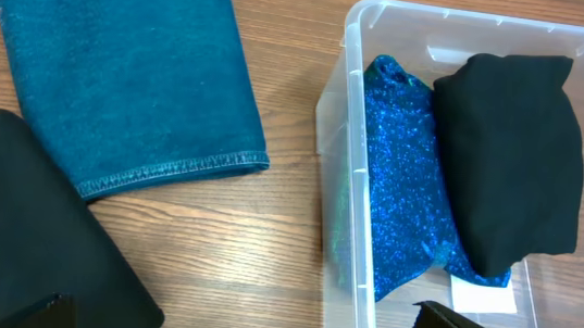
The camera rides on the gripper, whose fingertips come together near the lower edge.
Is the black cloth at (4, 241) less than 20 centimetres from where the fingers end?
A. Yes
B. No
B.
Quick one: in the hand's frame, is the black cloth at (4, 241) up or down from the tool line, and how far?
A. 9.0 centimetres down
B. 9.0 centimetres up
A.
